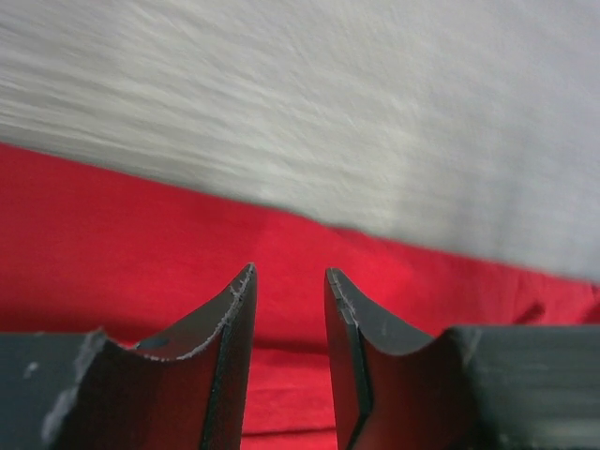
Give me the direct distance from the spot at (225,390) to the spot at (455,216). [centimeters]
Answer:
26.1
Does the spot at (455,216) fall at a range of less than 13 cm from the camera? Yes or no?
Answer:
no
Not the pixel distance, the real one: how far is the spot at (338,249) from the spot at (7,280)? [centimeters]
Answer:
17.2
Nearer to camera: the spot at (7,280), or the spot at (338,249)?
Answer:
spot at (7,280)
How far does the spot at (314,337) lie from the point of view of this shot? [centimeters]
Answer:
24.3
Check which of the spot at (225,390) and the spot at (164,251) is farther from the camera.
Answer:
spot at (164,251)
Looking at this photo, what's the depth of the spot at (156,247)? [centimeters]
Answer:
18.4
